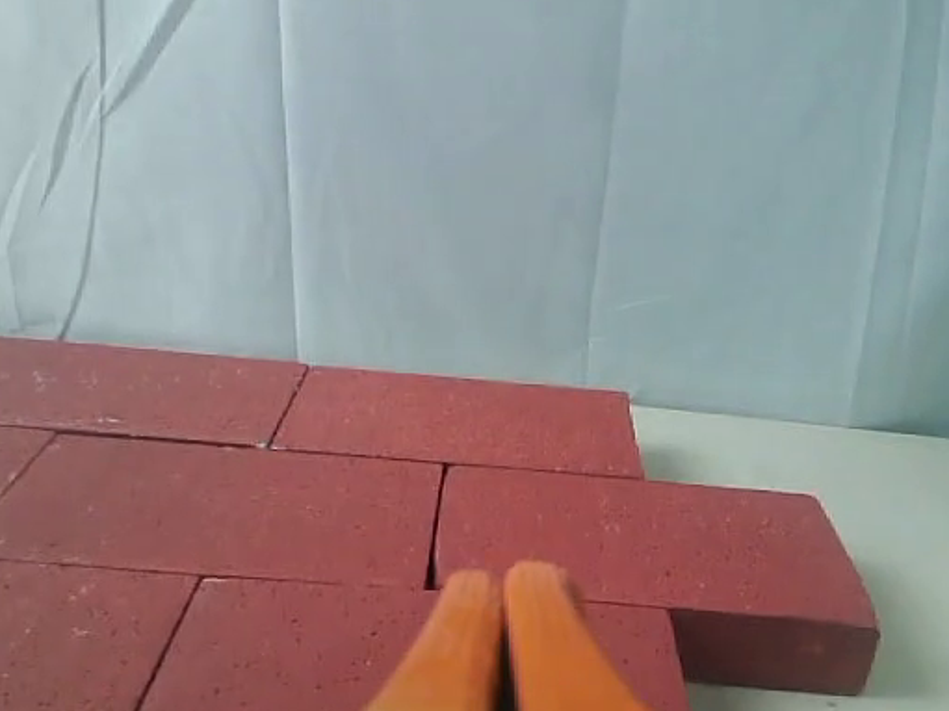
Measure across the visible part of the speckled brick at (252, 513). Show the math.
Actual size ≈ 23.3 cm
Endpoints: (7, 494), (431, 527)
Size in pixels = √((431 − 7)² + (527 − 494)²) = 425 px
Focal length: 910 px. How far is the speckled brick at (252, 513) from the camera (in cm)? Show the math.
Distance from the camera = focal length × actual size / size in pixels = 910 × 23.3 / 425 = 49.9 cm
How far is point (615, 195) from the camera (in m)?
0.696
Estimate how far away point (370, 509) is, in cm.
52.4
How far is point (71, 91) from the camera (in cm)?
70.6
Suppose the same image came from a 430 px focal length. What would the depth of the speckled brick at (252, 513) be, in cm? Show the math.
Distance from the camera = focal length × actual size / size in pixels = 430 × 23.3 / 425 = 23.6 cm
